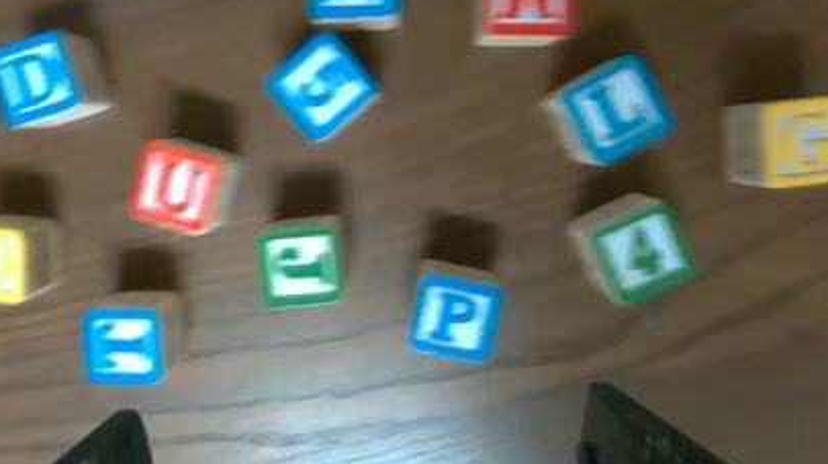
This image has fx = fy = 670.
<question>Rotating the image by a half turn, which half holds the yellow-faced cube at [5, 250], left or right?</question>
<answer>right</answer>
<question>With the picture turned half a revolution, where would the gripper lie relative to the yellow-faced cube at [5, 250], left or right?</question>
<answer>left</answer>
